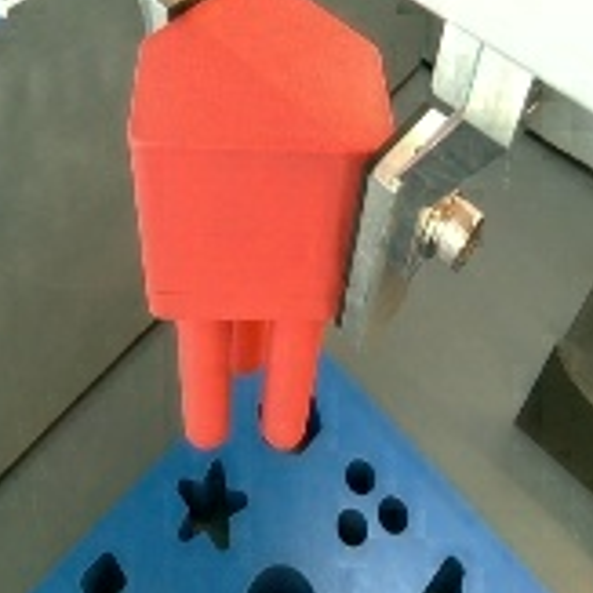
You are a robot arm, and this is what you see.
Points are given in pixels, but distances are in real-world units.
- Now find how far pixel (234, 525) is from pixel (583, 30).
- 30.4 cm.
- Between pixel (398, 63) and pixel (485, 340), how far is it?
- 27.9 cm.
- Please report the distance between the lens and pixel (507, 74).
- 9.7 cm.
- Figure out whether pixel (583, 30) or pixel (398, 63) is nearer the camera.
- Pixel (583, 30).
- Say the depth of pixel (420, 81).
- 65.0 cm.
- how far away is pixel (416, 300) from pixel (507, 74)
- 40.4 cm.
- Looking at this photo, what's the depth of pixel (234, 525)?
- 33.9 cm.
